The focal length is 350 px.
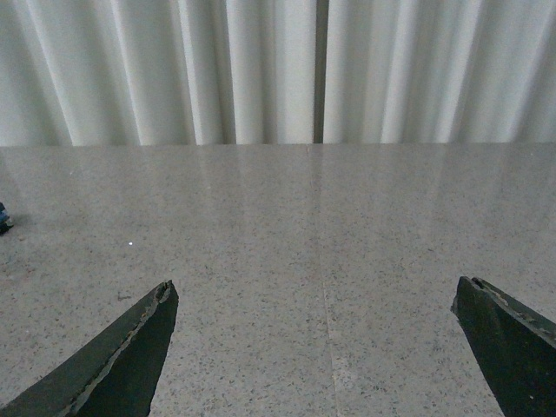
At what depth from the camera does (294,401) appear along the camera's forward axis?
236 millimetres

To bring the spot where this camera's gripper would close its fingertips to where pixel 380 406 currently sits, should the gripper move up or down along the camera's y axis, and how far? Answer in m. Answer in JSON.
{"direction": "down", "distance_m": 0.109}

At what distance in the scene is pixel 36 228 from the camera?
0.433m

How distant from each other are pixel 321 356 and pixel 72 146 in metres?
0.683

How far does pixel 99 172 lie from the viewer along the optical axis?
586mm

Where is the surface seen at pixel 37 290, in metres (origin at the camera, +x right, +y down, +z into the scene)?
(-0.235, 0.076, 0.334)

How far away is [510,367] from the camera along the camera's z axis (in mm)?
80

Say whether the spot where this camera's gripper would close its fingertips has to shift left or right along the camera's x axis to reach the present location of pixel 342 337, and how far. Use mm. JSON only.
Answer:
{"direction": "right", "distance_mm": 45}

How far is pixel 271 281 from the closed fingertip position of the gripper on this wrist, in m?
0.247

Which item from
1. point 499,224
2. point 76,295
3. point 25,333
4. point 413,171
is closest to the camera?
point 25,333

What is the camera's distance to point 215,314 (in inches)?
12.06

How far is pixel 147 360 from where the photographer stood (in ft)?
0.268

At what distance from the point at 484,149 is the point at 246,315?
23.54 inches

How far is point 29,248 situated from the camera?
1.299ft

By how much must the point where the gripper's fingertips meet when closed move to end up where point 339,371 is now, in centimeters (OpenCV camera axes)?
(3.7, 9.6, 15.6)

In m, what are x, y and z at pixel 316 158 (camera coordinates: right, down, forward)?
(0.069, -0.098, 0.628)

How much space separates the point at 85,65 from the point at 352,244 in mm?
621

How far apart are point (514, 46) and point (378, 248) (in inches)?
20.66

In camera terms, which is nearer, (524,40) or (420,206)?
(420,206)

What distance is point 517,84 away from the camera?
25.69 inches

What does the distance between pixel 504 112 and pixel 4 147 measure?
40.07 inches

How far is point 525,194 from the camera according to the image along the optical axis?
0.500 metres

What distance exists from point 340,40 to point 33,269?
579 millimetres

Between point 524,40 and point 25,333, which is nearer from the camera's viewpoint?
point 25,333

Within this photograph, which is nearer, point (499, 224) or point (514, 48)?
point (499, 224)

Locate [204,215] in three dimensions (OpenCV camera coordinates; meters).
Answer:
(-0.097, 0.003, 0.456)

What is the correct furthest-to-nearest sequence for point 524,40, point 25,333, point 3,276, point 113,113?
point 113,113 → point 524,40 → point 3,276 → point 25,333
